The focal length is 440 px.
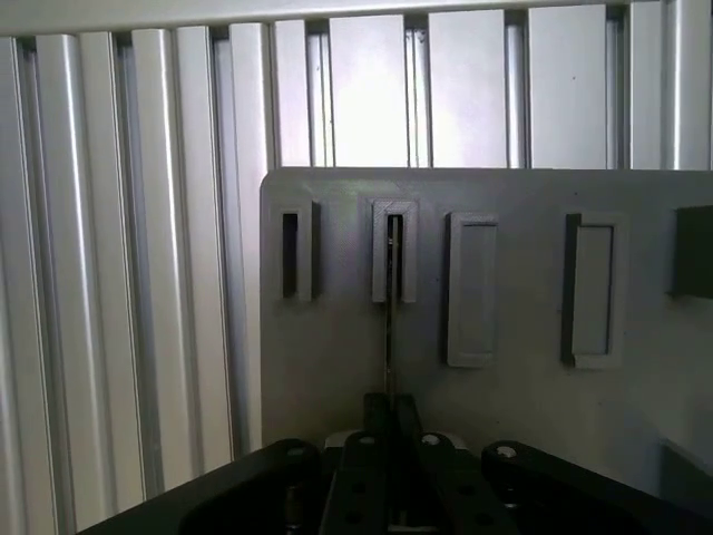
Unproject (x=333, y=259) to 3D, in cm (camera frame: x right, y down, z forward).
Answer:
(-0.9, -0.5, 17.1)

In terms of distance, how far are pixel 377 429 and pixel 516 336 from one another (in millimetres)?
80

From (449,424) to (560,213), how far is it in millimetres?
93

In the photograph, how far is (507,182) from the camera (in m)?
0.168

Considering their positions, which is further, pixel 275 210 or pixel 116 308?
pixel 116 308

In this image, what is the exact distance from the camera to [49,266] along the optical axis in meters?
0.186

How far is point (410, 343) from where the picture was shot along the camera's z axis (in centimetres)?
17.3

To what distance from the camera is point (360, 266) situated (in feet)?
0.561

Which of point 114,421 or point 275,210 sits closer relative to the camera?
point 275,210

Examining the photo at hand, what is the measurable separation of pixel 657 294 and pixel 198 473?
20.1 cm

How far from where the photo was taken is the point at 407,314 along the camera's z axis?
0.172 metres

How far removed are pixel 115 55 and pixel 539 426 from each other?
0.229m

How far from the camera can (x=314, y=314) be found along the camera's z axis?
0.568 ft

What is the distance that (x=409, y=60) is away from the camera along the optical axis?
178 mm

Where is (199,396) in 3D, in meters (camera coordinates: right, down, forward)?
(-0.066, 0.052, 0.185)

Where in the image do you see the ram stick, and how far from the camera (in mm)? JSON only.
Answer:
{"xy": [391, 302], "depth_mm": 166}

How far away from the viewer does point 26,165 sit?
182 mm

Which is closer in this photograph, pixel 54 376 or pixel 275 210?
pixel 275 210
